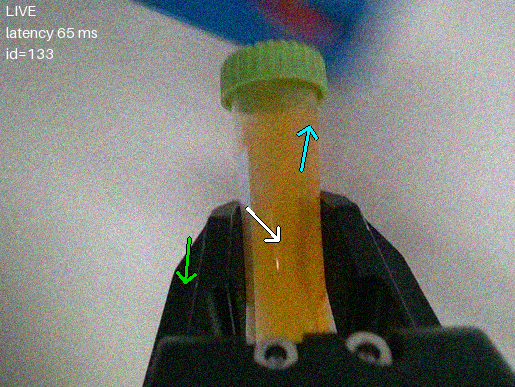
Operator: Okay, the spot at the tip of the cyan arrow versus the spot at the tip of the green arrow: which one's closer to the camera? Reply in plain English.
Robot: The spot at the tip of the green arrow is in front.
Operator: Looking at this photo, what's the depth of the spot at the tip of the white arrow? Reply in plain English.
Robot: 0.085 m.
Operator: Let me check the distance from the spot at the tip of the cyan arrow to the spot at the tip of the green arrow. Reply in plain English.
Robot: Around 0.052 m.
